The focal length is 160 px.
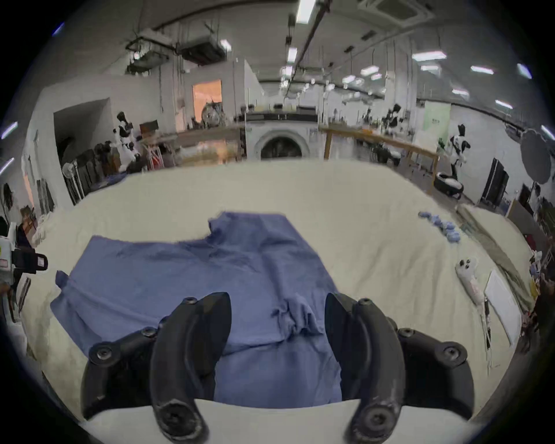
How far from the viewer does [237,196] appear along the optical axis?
1.636 ft

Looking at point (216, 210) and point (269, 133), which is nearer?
point (216, 210)

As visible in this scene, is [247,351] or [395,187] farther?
[395,187]

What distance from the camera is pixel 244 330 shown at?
19.1 cm

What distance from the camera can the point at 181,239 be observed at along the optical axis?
334 millimetres

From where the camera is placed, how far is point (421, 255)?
0.279 meters

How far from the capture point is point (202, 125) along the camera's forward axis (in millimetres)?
1319

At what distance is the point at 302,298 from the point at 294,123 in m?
1.270

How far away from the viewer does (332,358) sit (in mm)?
150

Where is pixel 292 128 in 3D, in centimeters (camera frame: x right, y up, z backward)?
(12.2, 73.7, -115.4)

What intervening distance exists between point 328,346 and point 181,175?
85.4 cm

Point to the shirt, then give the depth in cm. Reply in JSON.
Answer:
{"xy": [179, 275], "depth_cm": 25.4}

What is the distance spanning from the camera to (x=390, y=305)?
8.01 inches

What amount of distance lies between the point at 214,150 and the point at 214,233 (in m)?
1.785

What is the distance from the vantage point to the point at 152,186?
1.996ft

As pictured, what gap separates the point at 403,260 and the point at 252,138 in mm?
1281

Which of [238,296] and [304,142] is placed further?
[304,142]

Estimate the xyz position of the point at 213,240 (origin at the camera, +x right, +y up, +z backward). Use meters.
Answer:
(-0.120, -0.035, -0.294)
